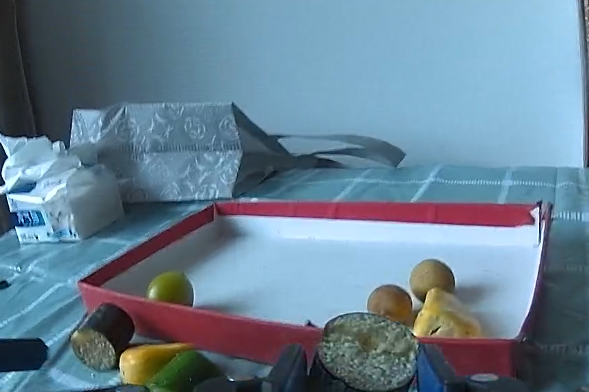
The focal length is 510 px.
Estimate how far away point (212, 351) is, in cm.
30.2
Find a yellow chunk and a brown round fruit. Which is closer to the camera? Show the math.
Yellow chunk: pixel (445, 319), depth ≈ 26.3 cm
Brown round fruit: pixel (430, 272), depth ≈ 32.0 cm
Comparison: 26.3 < 32.0
Closer: yellow chunk
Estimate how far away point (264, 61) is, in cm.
86.6
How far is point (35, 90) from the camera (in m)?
1.093
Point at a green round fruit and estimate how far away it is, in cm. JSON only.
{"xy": [171, 285], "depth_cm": 33.1}
